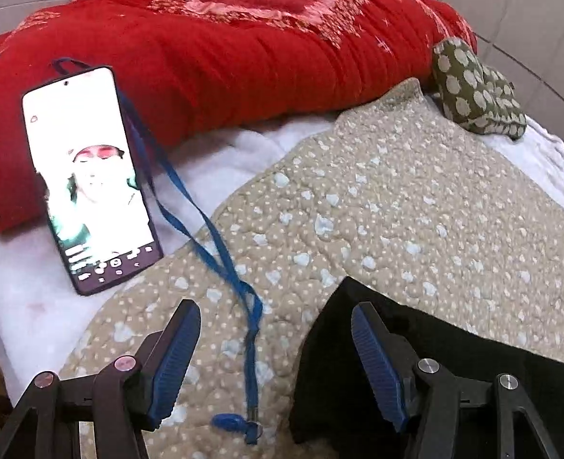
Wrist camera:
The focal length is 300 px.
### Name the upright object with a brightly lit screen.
a phone

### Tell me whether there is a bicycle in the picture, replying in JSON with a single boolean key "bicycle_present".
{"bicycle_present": false}

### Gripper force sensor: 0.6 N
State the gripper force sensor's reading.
The gripper force sensor reads 0.6 N.

### Distance of the red quilted blanket located at x=230, y=53 from the lens (cm)?
24.6

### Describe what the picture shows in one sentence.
A phone with a lit screen and a blue strap rests against a red quilted blanket, beside a beige patterned cover with a dark cloth and a dotted green cushion on it, with gripper fingers along the bottom edge.

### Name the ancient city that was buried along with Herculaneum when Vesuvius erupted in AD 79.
Pompeii

